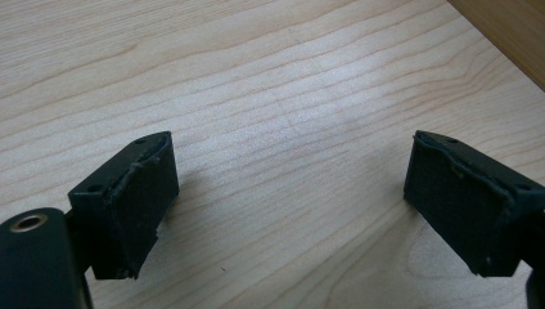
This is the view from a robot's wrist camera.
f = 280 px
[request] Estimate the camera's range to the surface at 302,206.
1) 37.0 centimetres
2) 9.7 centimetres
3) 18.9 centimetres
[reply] 2
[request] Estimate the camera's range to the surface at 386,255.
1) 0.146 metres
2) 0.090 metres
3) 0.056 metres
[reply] 2
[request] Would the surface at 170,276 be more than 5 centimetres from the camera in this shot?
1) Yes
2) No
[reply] 1
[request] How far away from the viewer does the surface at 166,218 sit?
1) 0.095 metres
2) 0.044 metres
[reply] 1
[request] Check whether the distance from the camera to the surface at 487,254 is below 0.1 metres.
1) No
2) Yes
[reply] 2
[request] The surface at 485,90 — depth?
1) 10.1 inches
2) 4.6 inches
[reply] 2
